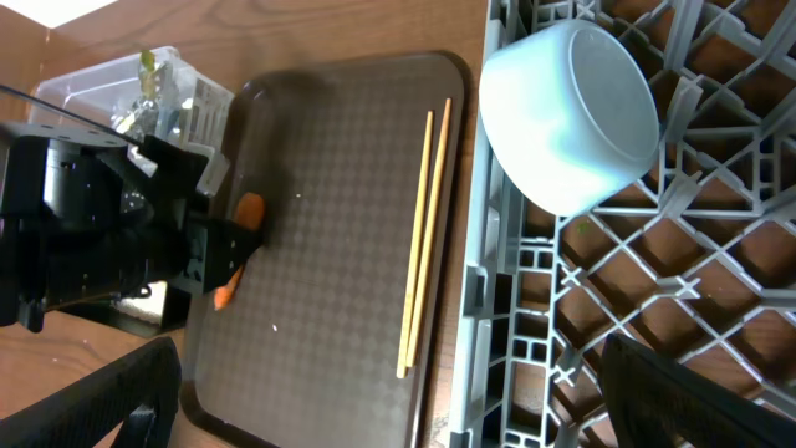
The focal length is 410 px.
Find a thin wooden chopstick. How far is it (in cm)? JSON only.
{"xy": [429, 118], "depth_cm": 37.5}
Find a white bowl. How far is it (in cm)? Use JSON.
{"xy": [567, 106], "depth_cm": 20.2}
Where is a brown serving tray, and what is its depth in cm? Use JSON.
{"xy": [291, 385], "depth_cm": 40.1}
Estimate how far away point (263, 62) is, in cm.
50.6
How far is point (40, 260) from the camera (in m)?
0.258
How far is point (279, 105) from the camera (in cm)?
47.3
